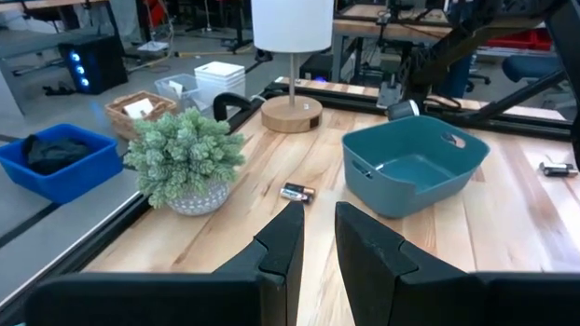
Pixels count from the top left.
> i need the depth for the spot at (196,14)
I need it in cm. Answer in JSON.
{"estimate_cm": 514.1}
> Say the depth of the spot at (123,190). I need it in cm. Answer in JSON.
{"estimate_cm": 185.3}
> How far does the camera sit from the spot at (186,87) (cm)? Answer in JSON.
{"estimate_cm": 275.5}
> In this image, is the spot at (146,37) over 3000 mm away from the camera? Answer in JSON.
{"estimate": true}
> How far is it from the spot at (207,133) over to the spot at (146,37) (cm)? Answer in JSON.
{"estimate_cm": 475.7}
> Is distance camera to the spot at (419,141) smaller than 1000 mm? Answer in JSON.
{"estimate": true}
